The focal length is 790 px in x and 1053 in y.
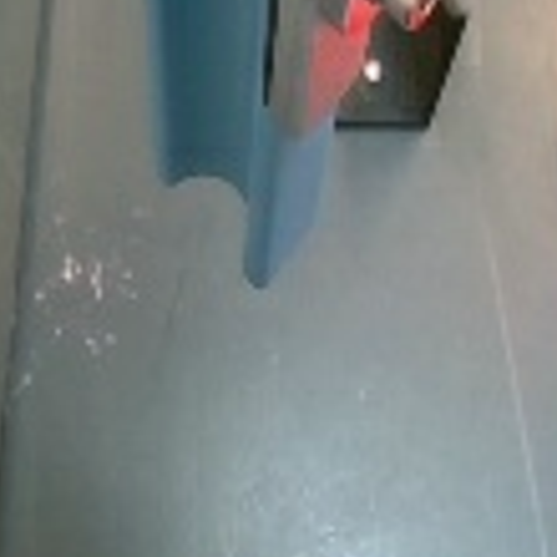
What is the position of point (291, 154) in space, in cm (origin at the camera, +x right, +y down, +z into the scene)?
(0.2, -1.9, 16.0)

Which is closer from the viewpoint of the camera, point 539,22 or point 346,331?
point 346,331

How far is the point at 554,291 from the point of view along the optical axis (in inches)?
17.11

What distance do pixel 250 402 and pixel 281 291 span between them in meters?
0.048

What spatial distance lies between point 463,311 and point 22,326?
225 millimetres

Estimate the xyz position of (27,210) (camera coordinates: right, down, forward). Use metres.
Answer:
(-0.134, -0.027, 0.412)

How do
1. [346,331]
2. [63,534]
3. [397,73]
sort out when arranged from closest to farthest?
[63,534], [346,331], [397,73]

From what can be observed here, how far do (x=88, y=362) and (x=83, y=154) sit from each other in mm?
92

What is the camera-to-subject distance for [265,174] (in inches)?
6.36

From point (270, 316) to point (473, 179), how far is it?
0.132 meters

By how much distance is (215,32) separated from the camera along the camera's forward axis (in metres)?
0.164

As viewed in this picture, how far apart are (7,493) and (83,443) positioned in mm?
38

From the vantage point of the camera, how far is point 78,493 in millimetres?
368

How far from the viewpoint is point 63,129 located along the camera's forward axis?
43.2 centimetres

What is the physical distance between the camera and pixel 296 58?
0.394ft

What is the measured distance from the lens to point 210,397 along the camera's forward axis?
39.1cm

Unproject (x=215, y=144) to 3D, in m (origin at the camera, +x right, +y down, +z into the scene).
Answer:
(-0.016, -0.025, 0.192)

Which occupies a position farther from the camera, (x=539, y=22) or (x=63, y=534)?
(x=539, y=22)

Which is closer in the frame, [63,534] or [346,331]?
[63,534]

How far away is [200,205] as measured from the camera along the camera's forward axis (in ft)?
1.397

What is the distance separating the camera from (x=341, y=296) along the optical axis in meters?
0.418

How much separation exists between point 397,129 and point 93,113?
6.83 inches

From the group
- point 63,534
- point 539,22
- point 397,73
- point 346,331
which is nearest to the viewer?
point 63,534
